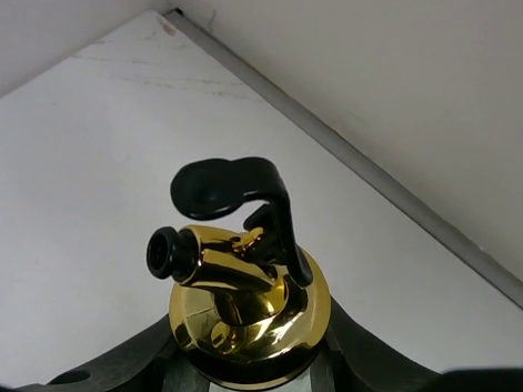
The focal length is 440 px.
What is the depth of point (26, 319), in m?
0.41
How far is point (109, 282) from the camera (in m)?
0.42
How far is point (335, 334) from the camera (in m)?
0.10
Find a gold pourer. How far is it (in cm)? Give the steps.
Pixel: (249, 302)
Opposite edges: (187, 165), (282, 383)
Span in pixels = √((282 - 187)² + (383 - 165)²) = 238 px
True span ≈ 5.5 cm
Distance = focal length × true span / span in pixels = 440 × 5.5 / 238 = 10.2 cm
